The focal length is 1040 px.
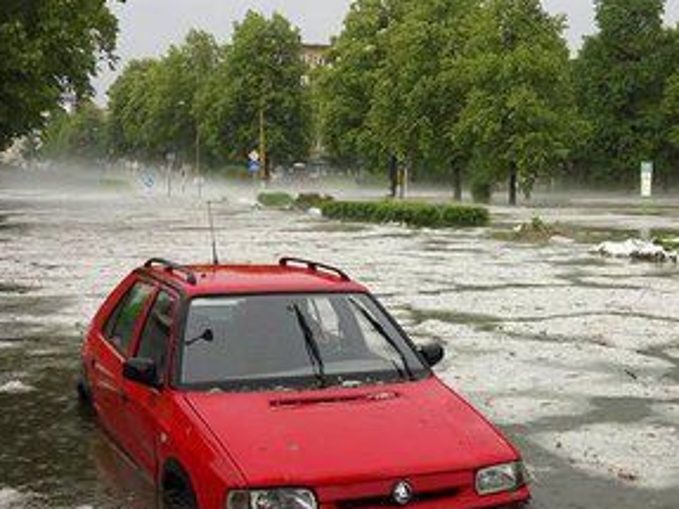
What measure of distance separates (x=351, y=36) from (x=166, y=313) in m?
58.4

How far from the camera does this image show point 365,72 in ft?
204

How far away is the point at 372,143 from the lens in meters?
60.2

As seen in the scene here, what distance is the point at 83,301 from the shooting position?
15953mm

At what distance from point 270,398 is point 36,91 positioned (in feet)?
96.2

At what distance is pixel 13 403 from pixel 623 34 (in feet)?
227

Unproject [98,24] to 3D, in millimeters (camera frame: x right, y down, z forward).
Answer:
(-7914, -7587, 35199)

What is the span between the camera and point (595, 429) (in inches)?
318

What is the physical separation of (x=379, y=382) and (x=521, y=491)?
1.07m

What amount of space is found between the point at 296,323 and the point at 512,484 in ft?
5.49

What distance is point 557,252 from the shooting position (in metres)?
24.8

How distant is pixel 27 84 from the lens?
1298 inches

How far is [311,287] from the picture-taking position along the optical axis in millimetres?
6709

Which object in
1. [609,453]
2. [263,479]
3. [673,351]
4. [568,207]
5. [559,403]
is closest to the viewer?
[263,479]

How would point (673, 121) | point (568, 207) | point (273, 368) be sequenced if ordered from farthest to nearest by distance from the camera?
point (673, 121) → point (568, 207) → point (273, 368)

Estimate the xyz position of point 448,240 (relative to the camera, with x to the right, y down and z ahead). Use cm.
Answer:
(310, -40, 2951)

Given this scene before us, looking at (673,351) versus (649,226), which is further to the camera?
(649,226)

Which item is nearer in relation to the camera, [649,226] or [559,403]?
[559,403]

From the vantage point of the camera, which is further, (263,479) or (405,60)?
(405,60)

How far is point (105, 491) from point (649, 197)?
6011 cm

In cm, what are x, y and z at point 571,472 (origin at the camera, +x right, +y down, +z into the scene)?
(155, 146, 692)

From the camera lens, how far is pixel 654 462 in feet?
23.4

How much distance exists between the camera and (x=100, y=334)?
7975 millimetres
